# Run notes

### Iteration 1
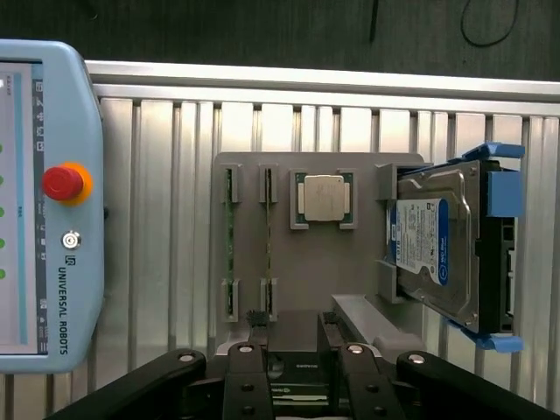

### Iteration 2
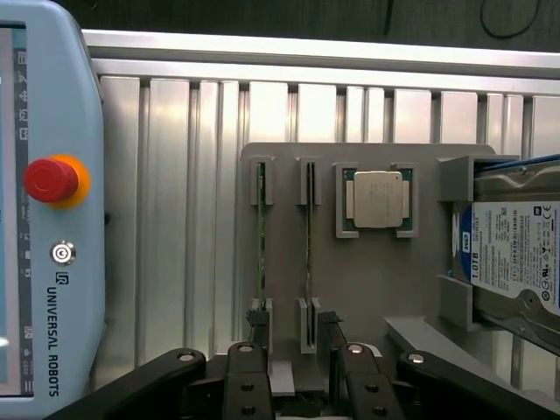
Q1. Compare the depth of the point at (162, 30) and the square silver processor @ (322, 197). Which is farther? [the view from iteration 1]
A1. the point at (162, 30)


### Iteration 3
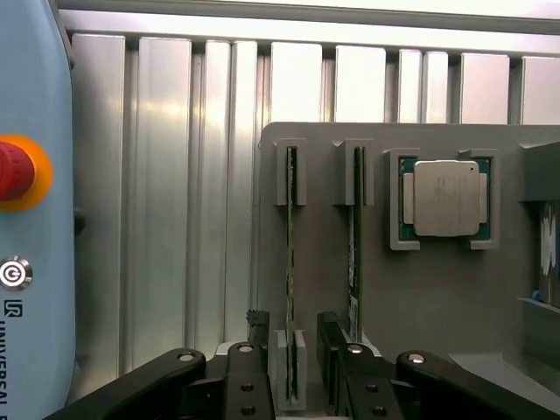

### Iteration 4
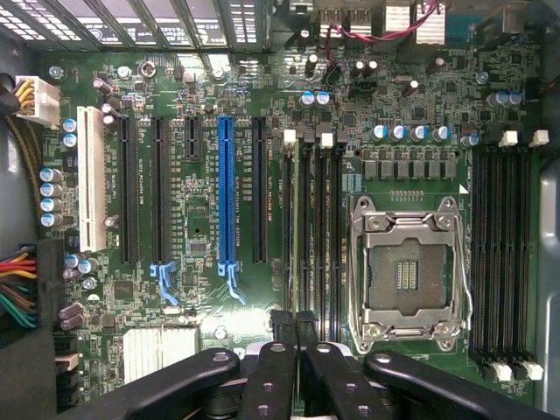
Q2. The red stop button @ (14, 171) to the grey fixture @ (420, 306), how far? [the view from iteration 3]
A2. about 8.8 inches


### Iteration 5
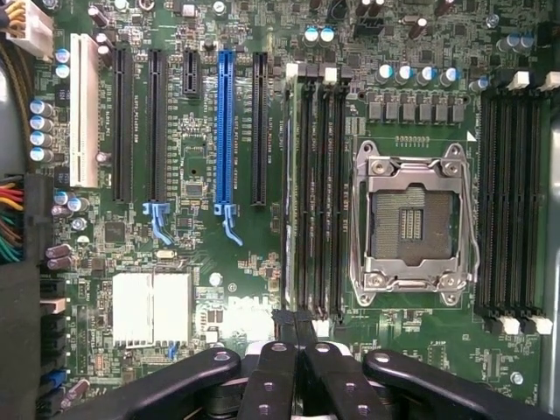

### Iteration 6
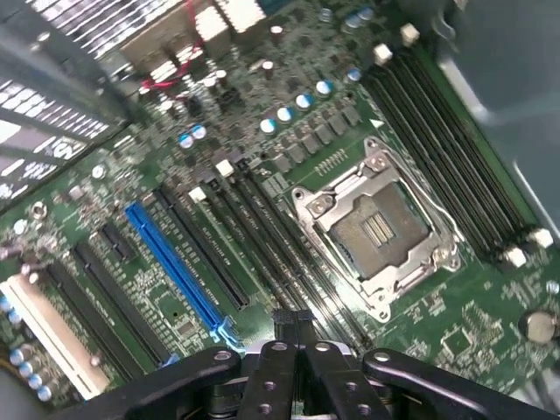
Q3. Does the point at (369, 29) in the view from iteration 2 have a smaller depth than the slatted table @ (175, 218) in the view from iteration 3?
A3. no

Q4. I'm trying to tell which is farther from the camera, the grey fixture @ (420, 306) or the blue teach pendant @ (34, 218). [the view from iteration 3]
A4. the grey fixture

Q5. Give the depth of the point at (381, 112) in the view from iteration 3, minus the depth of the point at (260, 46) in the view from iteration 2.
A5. -2.5 inches

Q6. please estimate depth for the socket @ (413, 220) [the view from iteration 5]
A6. about 8.4 inches

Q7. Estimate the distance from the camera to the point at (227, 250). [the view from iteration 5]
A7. about 8.4 inches

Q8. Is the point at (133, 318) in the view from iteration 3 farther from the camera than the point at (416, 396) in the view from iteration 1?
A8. yes

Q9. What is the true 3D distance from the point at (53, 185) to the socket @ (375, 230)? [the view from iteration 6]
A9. about 7.9 inches

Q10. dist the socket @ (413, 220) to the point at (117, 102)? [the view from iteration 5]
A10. about 7.5 inches

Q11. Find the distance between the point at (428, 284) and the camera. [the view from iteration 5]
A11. about 8.4 inches

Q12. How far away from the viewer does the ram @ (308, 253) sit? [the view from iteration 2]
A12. about 10.6 inches

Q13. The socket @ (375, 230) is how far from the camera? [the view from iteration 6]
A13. about 8.5 inches

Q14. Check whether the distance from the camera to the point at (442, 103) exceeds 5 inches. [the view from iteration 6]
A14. yes

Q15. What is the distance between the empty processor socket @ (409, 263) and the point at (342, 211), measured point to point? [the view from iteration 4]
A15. about 2.2 inches

